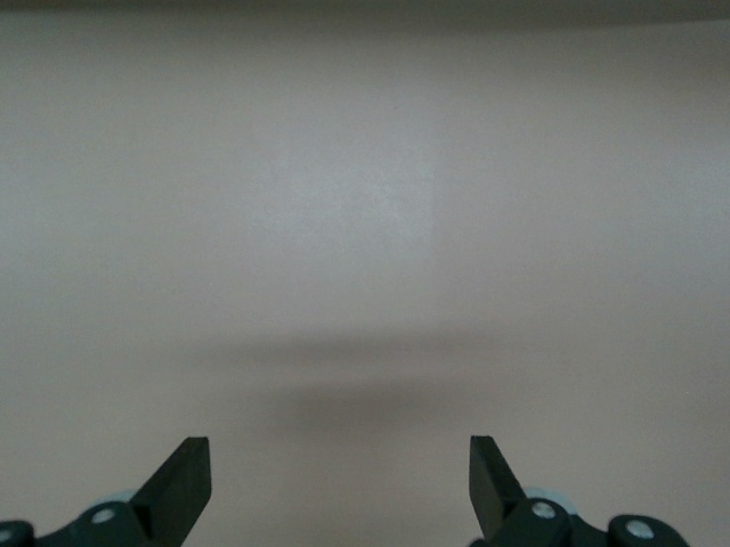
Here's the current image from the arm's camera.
Question: Of point (481, 209) and point (89, 527), which lies nearer to the camera?
Answer: Point (89, 527).

Question: Give me the direct distance from point (270, 170) to point (89, 527). [inches]
Answer: Roughly 18.4 inches.

Question: How far does point (136, 57) lie from the point of view of this shot? [inches]
Answer: Roughly 20.3 inches.

Question: Estimate the distance between the camera and point (154, 301). [inches]
Answer: Roughly 20.9 inches.

Question: In this picture, how far from the camera is point (220, 201)? [inches]
Answer: Roughly 20.7 inches.

Question: What's the camera depth reading for point (270, 170)? [inches]
Answer: Roughly 20.7 inches.

